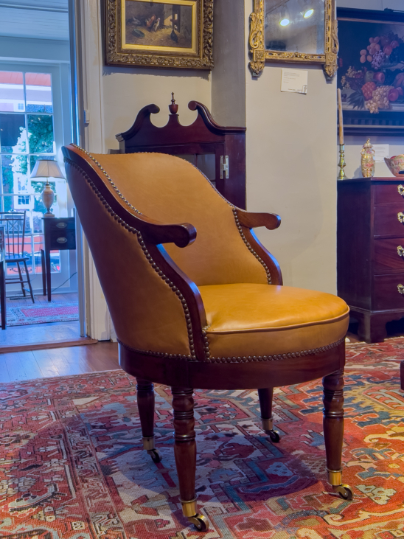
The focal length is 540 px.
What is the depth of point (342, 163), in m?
3.717
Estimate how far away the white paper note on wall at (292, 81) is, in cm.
341.6
